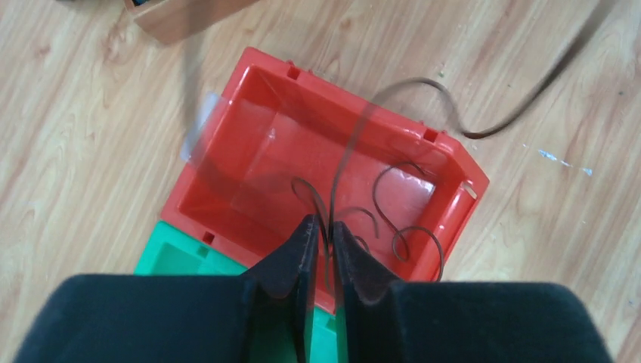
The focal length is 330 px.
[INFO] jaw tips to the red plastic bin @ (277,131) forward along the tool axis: 125 millimeters
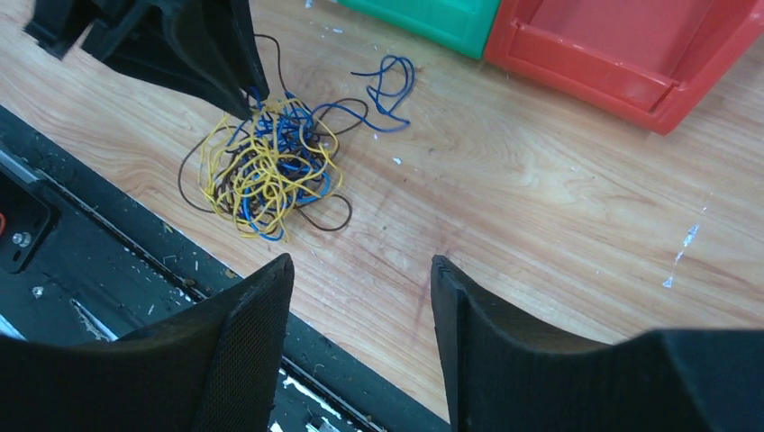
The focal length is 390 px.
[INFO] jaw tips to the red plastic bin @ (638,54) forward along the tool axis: 165 millimeters
